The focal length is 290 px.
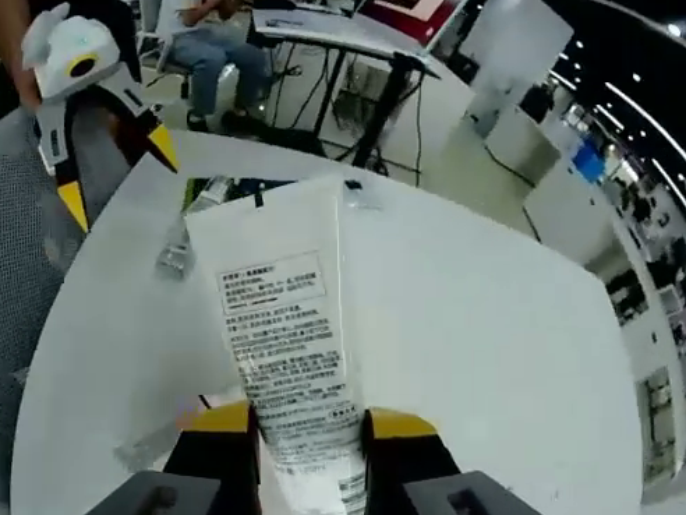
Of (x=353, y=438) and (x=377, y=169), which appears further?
(x=377, y=169)

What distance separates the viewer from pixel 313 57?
4.575 feet

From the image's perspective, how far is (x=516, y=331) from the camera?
1.163ft

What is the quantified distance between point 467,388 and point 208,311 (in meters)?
0.270

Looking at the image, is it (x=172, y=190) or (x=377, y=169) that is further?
(x=377, y=169)

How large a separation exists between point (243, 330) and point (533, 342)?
42.3 cm

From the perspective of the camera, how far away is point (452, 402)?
0.257 metres

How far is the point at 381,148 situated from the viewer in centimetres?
194.7

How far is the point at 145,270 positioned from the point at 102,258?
52 millimetres

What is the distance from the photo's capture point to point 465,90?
1573 millimetres

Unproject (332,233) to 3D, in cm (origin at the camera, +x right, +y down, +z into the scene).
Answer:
(-0.3, -0.8, 9.5)

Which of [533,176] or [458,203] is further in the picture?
[533,176]

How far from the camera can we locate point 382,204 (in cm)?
40.4

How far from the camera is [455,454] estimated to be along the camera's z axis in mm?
222

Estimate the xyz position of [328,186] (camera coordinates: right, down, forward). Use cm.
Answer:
(-0.4, -2.3, 9.4)

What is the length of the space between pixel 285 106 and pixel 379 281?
5.458 feet

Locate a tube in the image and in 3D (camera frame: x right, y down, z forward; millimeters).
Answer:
(283, 353), at (-20, 32, 94)

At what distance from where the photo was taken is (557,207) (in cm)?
213.2
